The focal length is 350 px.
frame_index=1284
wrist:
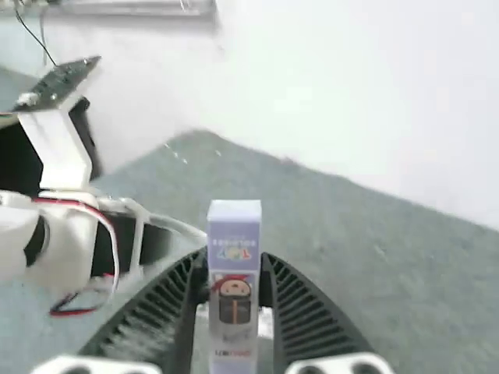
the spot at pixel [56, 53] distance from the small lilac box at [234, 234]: 119.4 cm
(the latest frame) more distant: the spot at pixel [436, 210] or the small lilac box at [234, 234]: the spot at pixel [436, 210]
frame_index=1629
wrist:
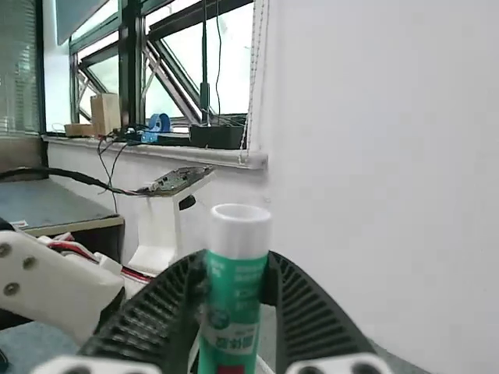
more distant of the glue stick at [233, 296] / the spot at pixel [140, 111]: the spot at pixel [140, 111]
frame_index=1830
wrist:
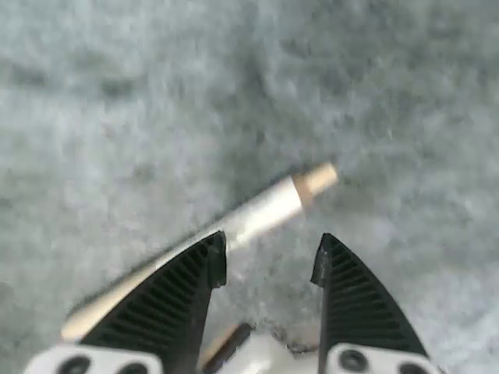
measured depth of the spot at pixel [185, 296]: 10.0 cm
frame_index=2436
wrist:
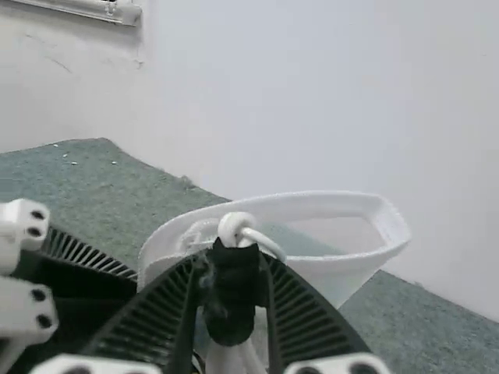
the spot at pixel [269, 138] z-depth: 53.0 cm
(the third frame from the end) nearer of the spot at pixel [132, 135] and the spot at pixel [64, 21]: the spot at pixel [132, 135]
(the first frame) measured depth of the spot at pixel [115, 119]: 103.5 cm
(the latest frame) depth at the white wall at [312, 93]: 47.9 cm
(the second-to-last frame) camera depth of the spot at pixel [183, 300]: 10.0 cm
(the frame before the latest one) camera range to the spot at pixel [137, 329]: 8.6 cm
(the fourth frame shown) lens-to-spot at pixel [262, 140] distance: 53.7 cm
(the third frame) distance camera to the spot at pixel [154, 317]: 9.1 cm
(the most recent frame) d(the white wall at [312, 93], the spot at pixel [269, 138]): 9.3 cm
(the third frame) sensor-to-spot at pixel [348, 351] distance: 7.6 cm
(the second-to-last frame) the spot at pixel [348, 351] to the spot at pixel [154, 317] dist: 4.8 cm
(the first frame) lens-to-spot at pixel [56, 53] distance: 105.9 cm
